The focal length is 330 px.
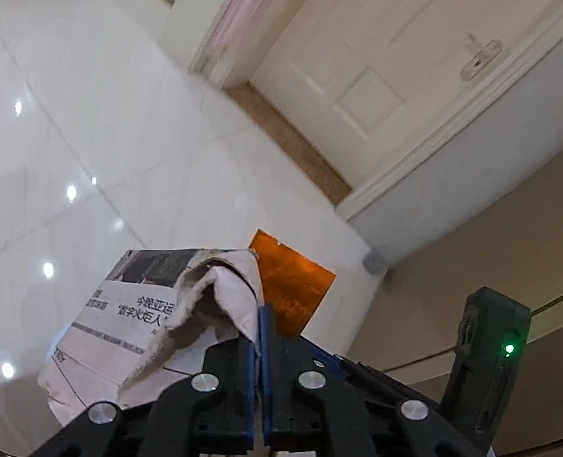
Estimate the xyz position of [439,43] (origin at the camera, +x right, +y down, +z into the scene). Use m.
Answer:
(0.650, -0.741, 1.068)

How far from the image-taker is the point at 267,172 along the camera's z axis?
1.32 m

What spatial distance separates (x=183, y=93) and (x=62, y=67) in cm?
53.8

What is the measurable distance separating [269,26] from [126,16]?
84.3cm

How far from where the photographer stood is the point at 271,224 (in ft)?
3.86

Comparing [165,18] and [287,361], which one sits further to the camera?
[165,18]

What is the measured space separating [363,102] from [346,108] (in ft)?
0.29

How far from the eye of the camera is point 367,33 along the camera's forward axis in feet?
3.94

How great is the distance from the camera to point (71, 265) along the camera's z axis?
2.283ft

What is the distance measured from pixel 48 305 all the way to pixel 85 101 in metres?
0.75

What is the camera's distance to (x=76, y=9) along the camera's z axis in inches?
47.19

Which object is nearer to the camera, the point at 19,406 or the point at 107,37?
the point at 19,406

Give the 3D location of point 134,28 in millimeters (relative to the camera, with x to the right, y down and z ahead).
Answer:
(-740, -1052, 1361)

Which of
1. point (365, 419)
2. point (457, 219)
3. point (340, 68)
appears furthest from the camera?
point (340, 68)

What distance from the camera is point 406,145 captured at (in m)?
1.27

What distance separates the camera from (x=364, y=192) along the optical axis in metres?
1.33

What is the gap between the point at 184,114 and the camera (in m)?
1.22

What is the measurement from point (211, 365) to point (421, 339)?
82.5 cm

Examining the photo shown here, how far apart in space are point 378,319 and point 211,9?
1.40m

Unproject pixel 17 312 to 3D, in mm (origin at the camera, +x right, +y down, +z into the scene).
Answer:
(-599, 192, 556)

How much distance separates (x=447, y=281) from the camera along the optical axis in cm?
91.0

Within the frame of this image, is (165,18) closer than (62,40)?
No

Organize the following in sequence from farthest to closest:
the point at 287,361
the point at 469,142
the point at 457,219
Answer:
1. the point at 457,219
2. the point at 469,142
3. the point at 287,361
